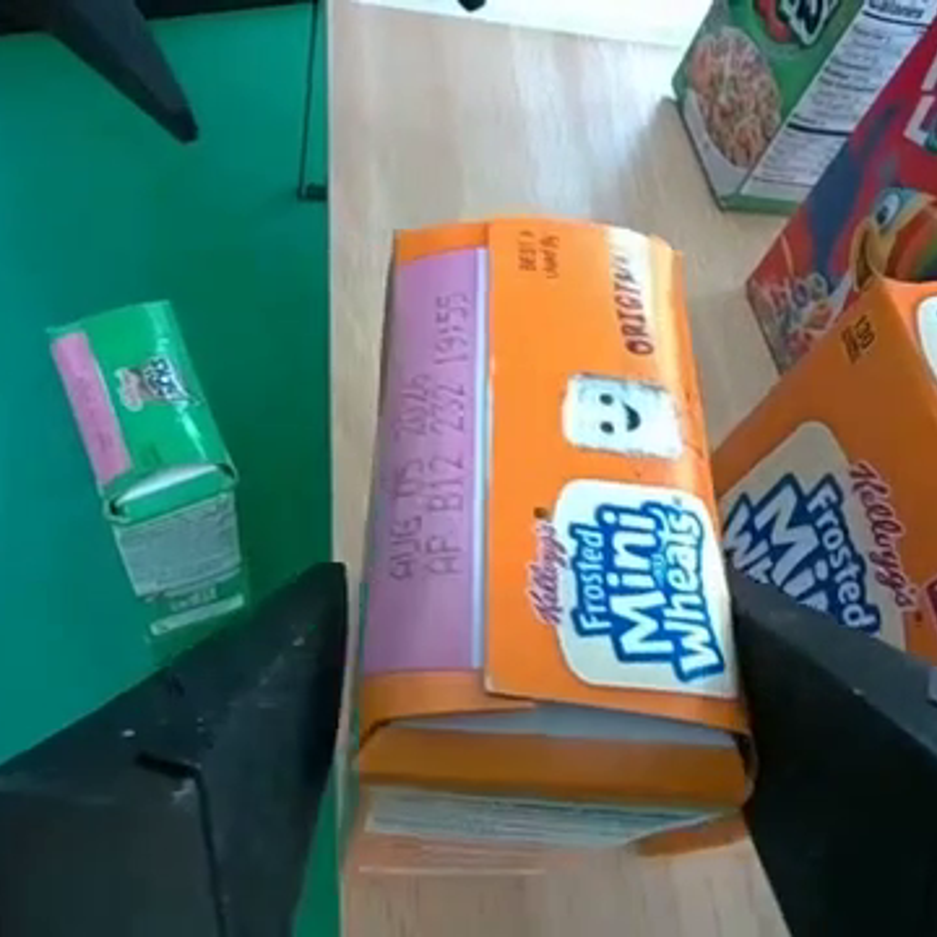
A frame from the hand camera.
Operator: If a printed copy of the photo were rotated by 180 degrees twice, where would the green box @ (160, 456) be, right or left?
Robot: left
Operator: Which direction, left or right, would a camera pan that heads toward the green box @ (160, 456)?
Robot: left
